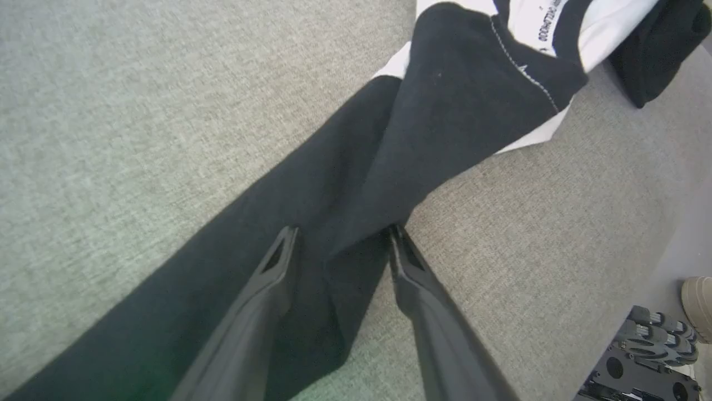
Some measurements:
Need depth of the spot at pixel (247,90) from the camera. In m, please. 0.129 metres
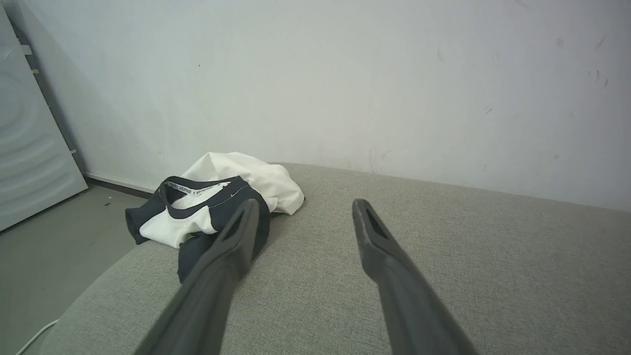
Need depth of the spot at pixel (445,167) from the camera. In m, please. 0.594 metres
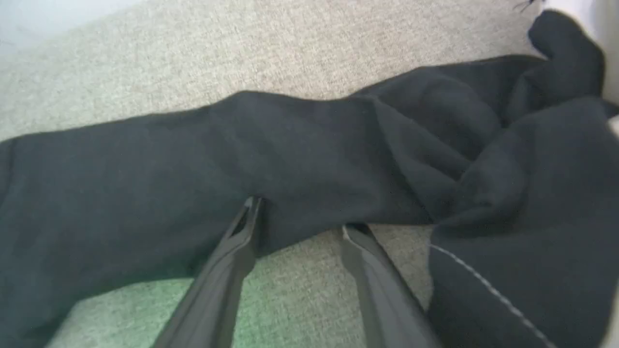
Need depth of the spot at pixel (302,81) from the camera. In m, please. 0.137 metres
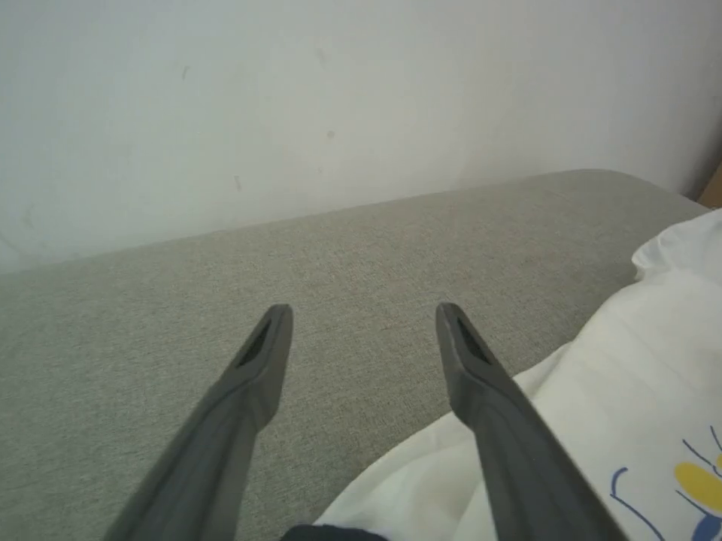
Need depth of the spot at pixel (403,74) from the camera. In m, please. 0.452 metres
